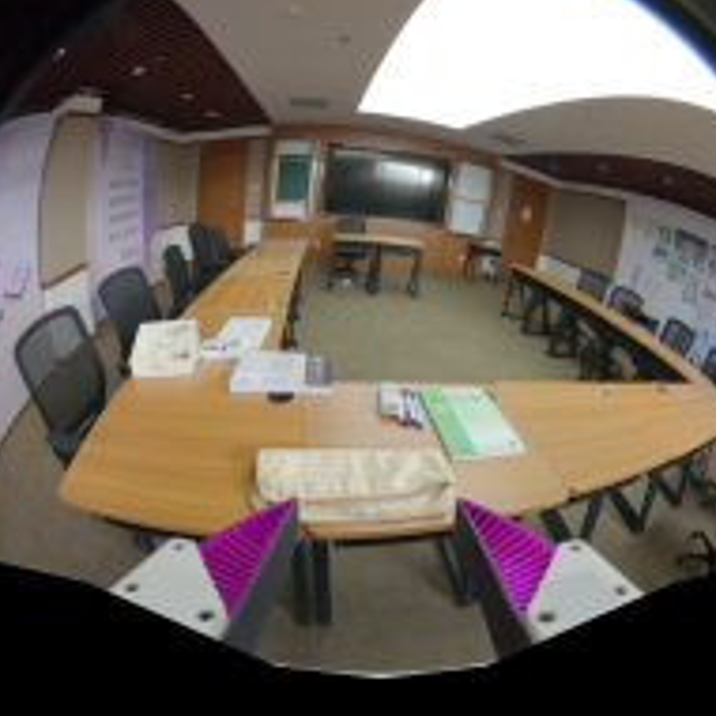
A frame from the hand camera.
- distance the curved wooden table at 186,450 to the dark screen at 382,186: 19.0 ft
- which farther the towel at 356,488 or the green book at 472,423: the green book
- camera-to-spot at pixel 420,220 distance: 18.8 ft
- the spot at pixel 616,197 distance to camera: 12.9 ft
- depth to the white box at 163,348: 3.0 ft
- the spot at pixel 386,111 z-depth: 11.7 ft
